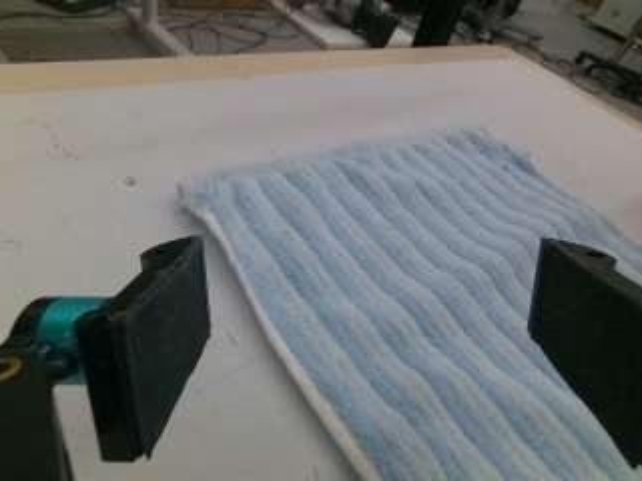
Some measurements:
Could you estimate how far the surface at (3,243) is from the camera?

17.2 centimeters

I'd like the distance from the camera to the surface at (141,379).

7.0 centimeters

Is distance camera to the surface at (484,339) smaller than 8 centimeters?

nope

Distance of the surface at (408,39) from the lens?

225.2 centimeters

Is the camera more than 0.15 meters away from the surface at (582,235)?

yep

